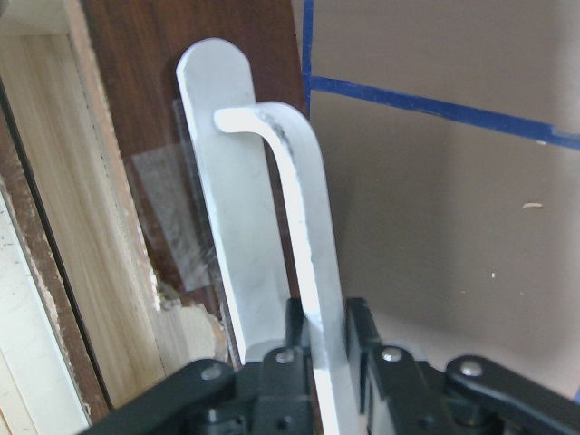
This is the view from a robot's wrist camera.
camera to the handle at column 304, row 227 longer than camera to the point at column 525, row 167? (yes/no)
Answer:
No.
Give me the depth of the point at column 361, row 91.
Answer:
About 29.0 cm.
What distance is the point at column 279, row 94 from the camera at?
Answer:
I'd estimate 15.7 cm.
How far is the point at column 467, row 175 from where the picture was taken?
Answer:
It's roughly 25.6 cm from the lens.
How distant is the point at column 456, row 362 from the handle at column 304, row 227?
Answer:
5.4 cm
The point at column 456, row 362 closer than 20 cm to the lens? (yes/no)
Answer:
Yes.
